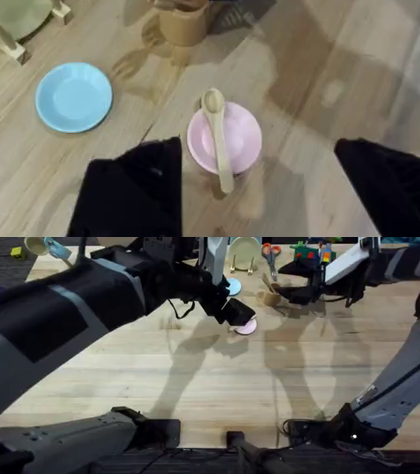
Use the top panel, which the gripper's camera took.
Does the pink plate located at (x=237, y=137) fall at a range of less than 0.72 m from the camera?
=> yep
Which is nearer to the camera, would you say: pixel (x=303, y=10) or the spoon located at (x=216, y=137)?
=> spoon located at (x=216, y=137)
Tell me how far into the scene the light blue plate located at (x=75, y=98) sits, measured from the camera. Give it in m. Number only.
=> 0.352
Quick one: depth of pixel (x=155, y=161)? Give it in m. Number only.
=> 0.141
Judging from the image, how far is the light blue plate located at (x=75, y=98) from the spoon located at (x=216, y=137)? Give it in m. Number only.
=> 0.156
